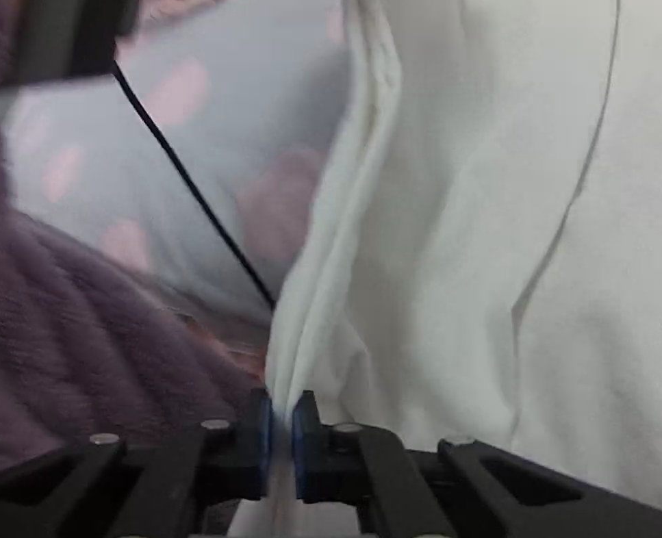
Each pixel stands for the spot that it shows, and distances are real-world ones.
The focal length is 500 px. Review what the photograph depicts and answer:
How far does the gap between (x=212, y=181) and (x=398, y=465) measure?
0.853 feet

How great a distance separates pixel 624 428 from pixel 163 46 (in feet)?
1.524

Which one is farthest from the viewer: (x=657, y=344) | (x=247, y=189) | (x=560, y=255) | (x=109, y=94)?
(x=109, y=94)

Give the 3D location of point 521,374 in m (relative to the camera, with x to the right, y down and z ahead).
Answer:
(0.070, 0.038, 0.176)

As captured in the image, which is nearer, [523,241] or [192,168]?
[523,241]

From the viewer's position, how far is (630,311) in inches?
6.10

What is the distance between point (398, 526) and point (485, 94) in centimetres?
19.6

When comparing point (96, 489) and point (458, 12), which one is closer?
point (96, 489)

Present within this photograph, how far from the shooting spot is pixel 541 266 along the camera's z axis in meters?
0.179

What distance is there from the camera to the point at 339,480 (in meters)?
0.089

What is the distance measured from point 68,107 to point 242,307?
0.402 meters

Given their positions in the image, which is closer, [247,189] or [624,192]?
[624,192]

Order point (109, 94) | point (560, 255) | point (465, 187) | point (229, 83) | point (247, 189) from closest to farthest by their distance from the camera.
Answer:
point (560, 255)
point (465, 187)
point (247, 189)
point (229, 83)
point (109, 94)

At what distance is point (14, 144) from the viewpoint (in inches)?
24.61

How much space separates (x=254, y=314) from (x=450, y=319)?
0.473 ft

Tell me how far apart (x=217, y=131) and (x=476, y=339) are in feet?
0.738

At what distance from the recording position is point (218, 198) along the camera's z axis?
0.302 meters

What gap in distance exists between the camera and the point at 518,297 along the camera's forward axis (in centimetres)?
18.0

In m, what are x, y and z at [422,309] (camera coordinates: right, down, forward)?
(0.036, 0.015, 0.198)

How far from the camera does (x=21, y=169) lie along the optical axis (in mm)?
561

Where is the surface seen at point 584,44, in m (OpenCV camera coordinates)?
(0.116, -0.100, 0.194)

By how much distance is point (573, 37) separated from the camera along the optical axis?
199mm

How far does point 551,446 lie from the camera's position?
0.546 feet
